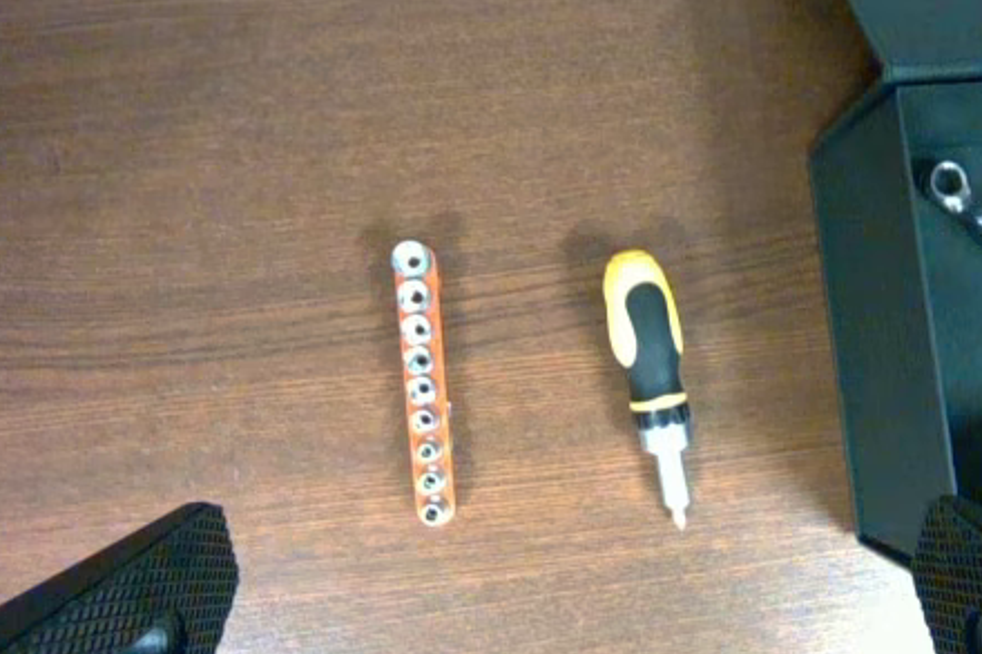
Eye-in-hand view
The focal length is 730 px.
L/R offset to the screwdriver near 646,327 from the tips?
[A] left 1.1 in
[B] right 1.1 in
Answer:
[B]
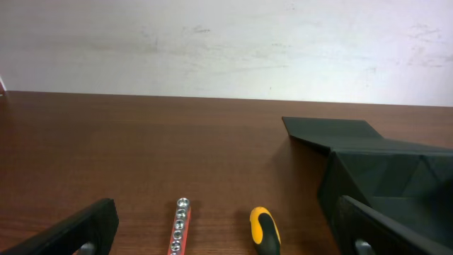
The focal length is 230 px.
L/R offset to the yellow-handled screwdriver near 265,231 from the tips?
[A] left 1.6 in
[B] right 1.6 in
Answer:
[B]
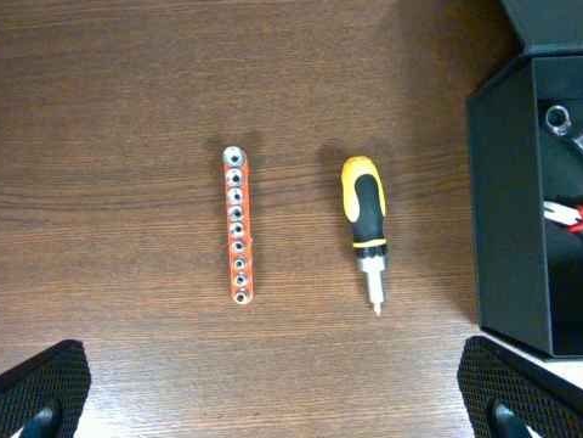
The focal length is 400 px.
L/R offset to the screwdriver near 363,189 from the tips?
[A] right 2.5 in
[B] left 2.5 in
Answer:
[A]
